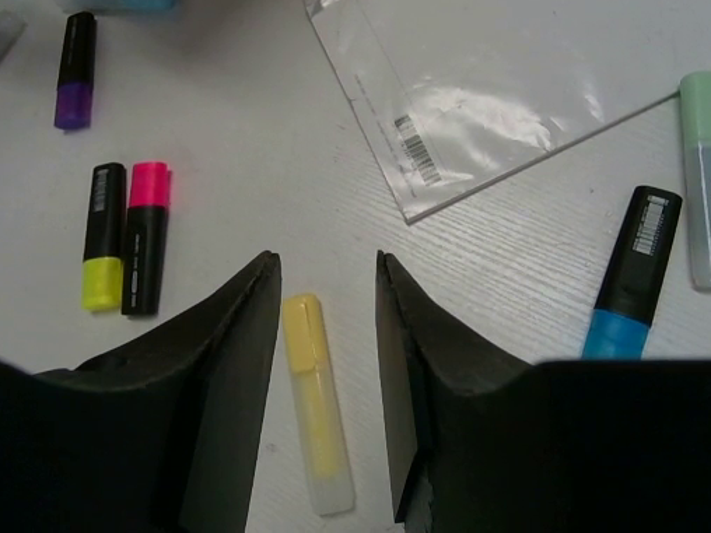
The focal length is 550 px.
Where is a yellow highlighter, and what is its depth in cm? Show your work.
Pixel: (329, 480)
Edge pixels: (295, 408), (337, 401)
Size in pixels = √((337 − 295)² + (408 − 401)²) = 43 px
Physical size ≈ 2.4 cm
Distance = focal length × physical size / size in pixels = 550 × 2.4 / 43 = 30.7 cm
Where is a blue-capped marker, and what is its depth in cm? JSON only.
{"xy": [634, 277], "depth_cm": 27.8}
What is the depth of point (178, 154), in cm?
39.6
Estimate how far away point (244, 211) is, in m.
0.367
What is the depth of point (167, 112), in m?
0.411
